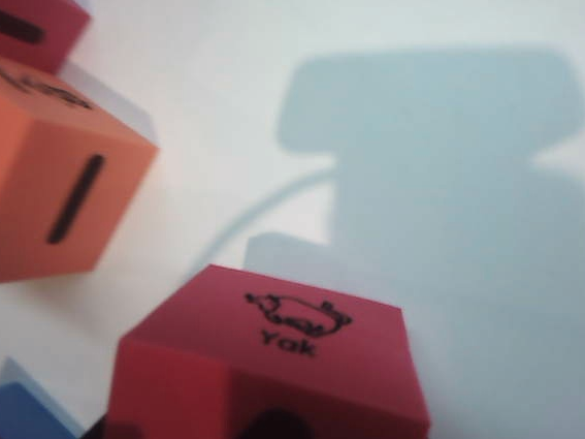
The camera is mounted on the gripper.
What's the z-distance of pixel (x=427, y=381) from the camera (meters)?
Depth: 0.134 m.

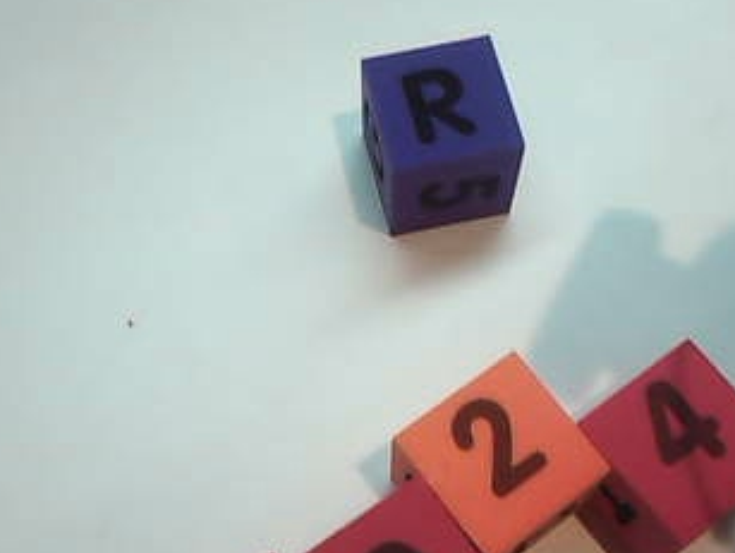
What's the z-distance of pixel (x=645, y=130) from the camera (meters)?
Depth: 0.453 m.

